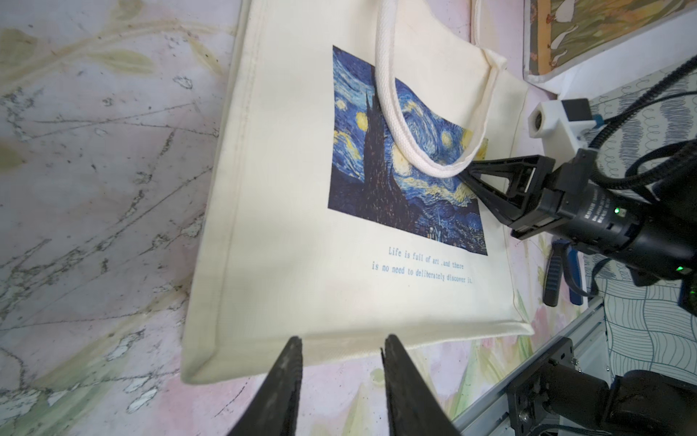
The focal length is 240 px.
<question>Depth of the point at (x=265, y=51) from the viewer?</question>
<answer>0.175 m.</answer>
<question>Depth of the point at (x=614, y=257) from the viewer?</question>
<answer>0.236 m.</answer>
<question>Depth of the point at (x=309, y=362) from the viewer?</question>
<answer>0.172 m.</answer>
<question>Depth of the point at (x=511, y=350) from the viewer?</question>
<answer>0.344 m.</answer>
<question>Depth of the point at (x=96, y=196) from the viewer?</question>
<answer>0.135 m.</answer>
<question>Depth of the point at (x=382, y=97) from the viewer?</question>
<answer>0.214 m.</answer>
